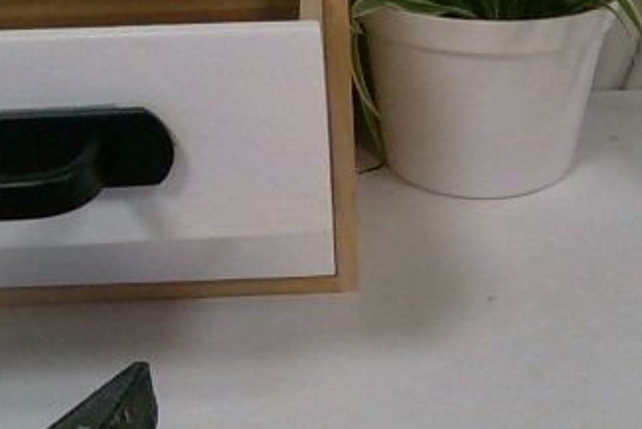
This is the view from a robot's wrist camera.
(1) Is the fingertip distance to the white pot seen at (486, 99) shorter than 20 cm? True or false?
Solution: False
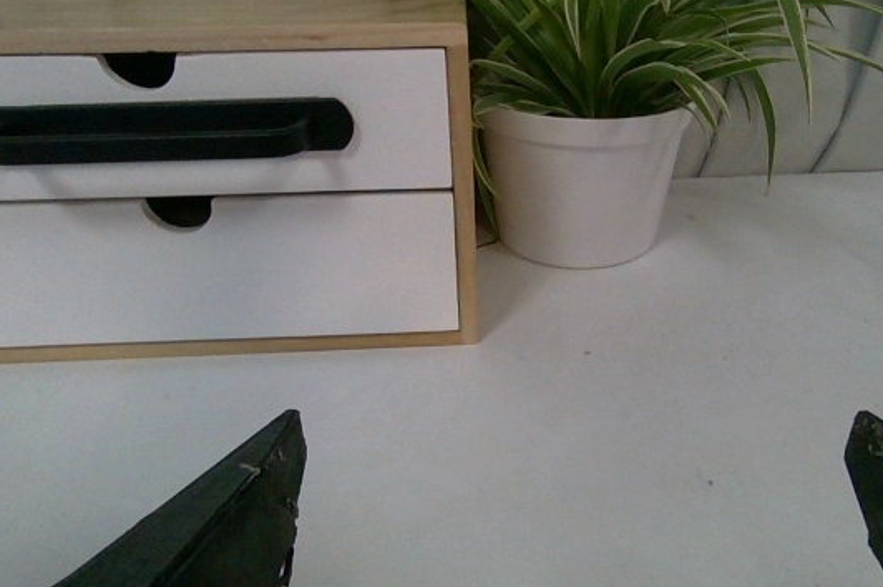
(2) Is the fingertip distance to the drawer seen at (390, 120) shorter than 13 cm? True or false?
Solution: False
